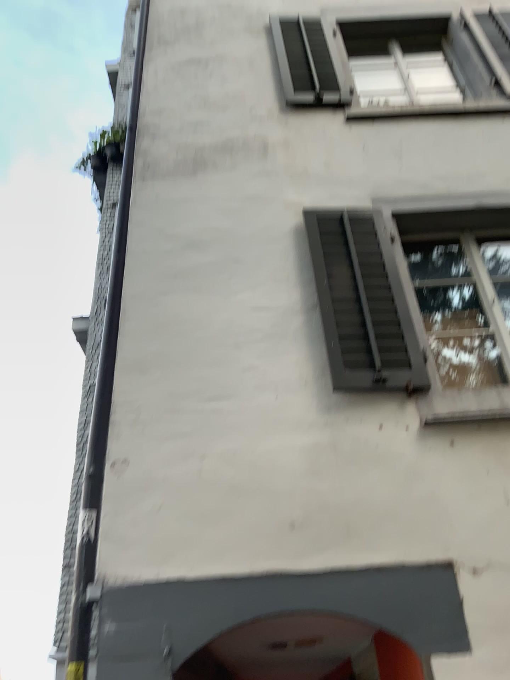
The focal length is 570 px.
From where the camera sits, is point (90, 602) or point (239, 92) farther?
point (239, 92)

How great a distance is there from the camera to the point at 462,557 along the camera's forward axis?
8.70ft

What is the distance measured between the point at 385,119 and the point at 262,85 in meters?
1.06

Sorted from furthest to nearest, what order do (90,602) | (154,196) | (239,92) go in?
1. (239,92)
2. (154,196)
3. (90,602)

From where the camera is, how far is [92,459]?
3.04m

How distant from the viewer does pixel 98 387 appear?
10.9ft

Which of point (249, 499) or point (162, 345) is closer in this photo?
point (249, 499)

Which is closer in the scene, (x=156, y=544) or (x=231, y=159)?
(x=156, y=544)

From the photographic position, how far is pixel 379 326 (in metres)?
3.31

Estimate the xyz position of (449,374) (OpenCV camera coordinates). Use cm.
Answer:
(108, 20, 319)

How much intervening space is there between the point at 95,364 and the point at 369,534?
1852mm

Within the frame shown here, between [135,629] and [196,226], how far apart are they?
8.03ft

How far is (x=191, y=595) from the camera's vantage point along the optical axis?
2.61m

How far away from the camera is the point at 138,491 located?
2.88 metres

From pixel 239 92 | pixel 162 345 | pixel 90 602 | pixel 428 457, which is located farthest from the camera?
pixel 239 92

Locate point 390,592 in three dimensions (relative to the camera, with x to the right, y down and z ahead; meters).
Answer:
(0.61, 1.16, 2.58)

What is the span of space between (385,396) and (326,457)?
0.48 metres

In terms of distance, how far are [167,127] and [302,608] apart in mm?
3546

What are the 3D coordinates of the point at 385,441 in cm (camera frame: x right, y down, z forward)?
(68, 54, 298)

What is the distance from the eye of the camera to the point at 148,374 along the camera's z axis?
3.25 meters

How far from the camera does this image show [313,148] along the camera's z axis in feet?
13.9

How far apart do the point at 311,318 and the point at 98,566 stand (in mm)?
1765

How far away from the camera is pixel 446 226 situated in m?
4.02
